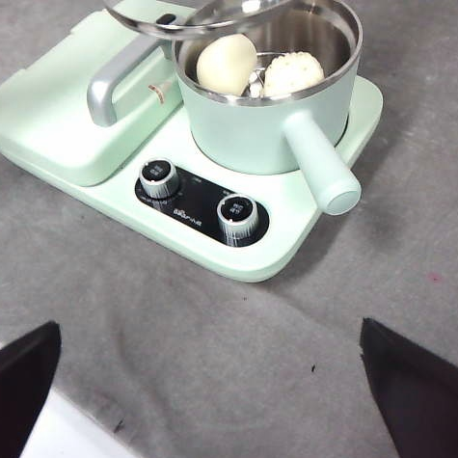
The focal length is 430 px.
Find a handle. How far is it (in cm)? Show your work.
Location: (334, 185)
Edges: (303, 174), (335, 152)
Apparent size = √((335 - 303)² + (174 - 152)²) = 39 px
Real size ≈ 2.7 cm
Distance from the camera = focal length × real size / apparent size = 430 × 2.7 / 39 = 29.8 cm
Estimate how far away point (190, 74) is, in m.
0.376
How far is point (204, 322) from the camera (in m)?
0.380
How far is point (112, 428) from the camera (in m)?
0.342
